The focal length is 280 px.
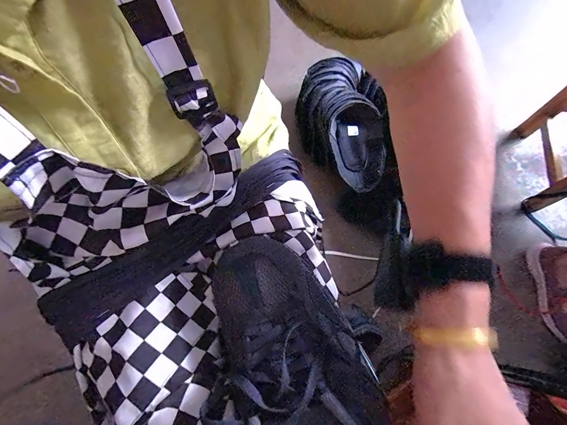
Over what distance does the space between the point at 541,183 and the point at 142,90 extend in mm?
1085

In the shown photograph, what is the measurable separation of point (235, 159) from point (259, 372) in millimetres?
195

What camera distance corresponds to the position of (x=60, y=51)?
0.146 meters

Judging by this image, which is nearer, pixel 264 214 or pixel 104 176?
pixel 104 176

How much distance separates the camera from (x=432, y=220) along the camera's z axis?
228mm

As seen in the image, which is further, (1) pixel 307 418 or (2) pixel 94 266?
(2) pixel 94 266

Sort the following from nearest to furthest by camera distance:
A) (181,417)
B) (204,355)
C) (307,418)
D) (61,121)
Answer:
(61,121)
(307,418)
(181,417)
(204,355)

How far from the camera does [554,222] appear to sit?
0.795 metres

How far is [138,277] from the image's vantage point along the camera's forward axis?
0.969 feet

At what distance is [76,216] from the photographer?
0.258 m

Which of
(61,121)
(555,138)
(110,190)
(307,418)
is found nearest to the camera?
(61,121)

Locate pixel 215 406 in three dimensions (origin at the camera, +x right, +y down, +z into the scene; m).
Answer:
(-0.061, 0.175, 0.254)

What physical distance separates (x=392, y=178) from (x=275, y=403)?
0.623 meters

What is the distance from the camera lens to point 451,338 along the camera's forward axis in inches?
7.27

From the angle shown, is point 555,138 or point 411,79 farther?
point 555,138

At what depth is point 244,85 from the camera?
22.4 cm

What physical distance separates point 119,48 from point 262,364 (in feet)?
0.794

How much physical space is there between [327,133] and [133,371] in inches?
24.96

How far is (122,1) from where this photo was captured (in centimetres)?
14.1

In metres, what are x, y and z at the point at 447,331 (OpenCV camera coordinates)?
(0.109, 0.079, 0.187)

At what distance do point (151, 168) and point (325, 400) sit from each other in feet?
0.731

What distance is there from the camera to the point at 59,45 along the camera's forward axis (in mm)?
144

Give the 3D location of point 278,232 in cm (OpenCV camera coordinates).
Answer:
(-0.6, 2.1, 30.5)
